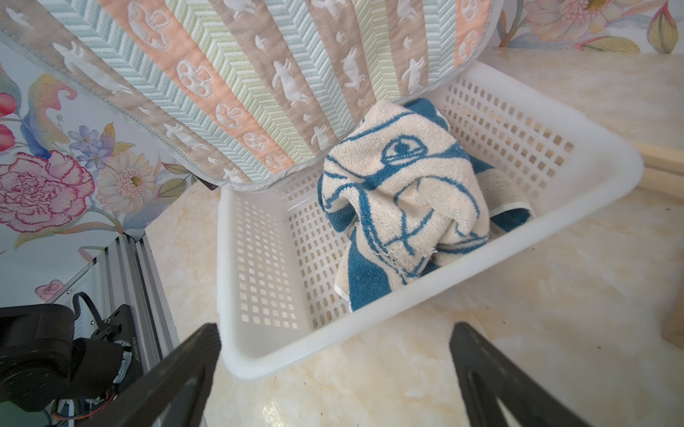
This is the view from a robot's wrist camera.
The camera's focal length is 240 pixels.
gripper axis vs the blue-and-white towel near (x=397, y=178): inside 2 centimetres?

Nope.

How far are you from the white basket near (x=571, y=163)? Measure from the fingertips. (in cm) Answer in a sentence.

The gap between the jaw tips and the white basket near (x=571, y=163) is about 24.3 centimetres.

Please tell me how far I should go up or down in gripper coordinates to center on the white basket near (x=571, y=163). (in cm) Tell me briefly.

Move the gripper 2.6 centimetres up.

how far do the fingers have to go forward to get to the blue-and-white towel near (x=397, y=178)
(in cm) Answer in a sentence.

The gripper's remaining advance to be level with the blue-and-white towel near (x=397, y=178) is 13.5 centimetres.

